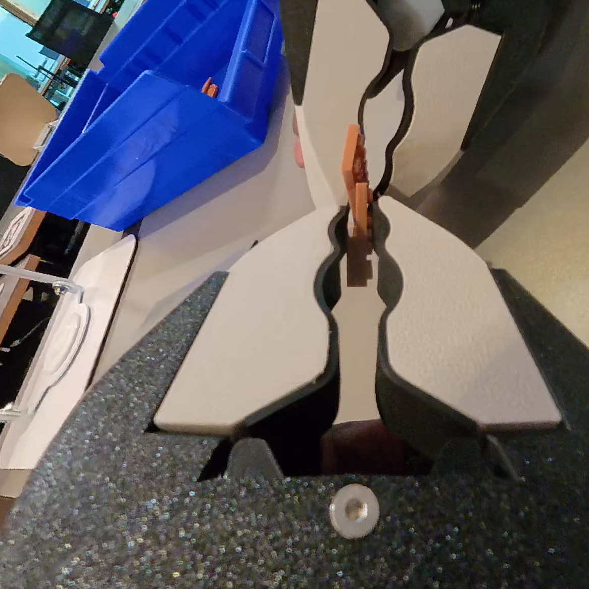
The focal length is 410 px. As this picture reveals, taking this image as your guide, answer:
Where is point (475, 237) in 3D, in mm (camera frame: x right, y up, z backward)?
(79, 25, -165)

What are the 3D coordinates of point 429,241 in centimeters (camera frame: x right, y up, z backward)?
(3.5, 1.4, -9.9)

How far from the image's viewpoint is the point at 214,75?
1.614ft

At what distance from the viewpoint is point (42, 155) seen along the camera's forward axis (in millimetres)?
488

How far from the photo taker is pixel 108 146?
356mm

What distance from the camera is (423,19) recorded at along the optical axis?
0.450 ft

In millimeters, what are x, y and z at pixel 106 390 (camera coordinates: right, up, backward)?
(-30, -15, -78)

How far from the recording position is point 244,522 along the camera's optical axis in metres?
0.055

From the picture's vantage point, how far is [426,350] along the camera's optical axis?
0.075m

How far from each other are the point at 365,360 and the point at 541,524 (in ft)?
0.464

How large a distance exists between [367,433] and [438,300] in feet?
0.331

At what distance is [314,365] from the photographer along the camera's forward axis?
0.076m

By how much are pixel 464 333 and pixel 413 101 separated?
9.5 centimetres

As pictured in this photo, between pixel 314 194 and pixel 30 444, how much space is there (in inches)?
16.41

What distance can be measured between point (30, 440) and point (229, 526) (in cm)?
47.1

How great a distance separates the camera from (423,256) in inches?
3.74

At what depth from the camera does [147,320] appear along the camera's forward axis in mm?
374

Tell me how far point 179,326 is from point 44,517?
1.34 inches
